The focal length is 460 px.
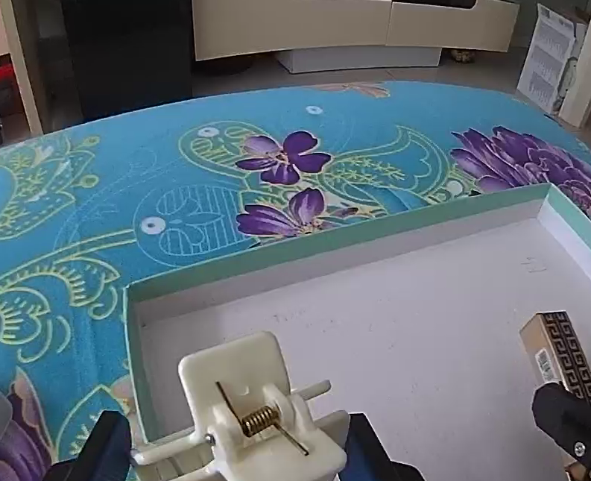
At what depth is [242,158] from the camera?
31.8cm

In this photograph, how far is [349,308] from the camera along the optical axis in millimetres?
235

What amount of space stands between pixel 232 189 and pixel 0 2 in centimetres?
72.5

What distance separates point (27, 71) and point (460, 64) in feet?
5.30

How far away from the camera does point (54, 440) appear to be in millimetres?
170

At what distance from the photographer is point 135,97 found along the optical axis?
1.16 meters

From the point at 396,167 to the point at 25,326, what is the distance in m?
0.27

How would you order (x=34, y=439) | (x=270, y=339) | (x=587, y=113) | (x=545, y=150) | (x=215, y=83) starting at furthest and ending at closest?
(x=587, y=113) → (x=215, y=83) → (x=545, y=150) → (x=34, y=439) → (x=270, y=339)

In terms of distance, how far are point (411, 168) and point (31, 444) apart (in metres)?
0.30

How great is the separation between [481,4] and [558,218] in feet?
5.11

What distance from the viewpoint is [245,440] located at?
0.08 meters

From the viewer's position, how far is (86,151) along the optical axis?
1.022 ft

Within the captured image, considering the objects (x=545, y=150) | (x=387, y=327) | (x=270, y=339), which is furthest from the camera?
(x=545, y=150)

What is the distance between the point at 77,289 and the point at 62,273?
0.02 meters

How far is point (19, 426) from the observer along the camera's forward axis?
17.2cm

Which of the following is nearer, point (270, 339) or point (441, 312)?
point (270, 339)

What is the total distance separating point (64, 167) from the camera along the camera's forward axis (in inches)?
11.65

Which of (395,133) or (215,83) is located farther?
(215,83)

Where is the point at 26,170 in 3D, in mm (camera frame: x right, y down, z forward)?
(-194, -57, 292)

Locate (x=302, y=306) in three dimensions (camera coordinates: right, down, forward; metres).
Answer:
(0.004, 0.033, 0.233)

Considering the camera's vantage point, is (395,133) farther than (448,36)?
No

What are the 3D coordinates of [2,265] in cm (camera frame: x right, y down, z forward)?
(-17.3, 1.0, 23.2)

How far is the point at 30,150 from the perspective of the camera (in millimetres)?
311
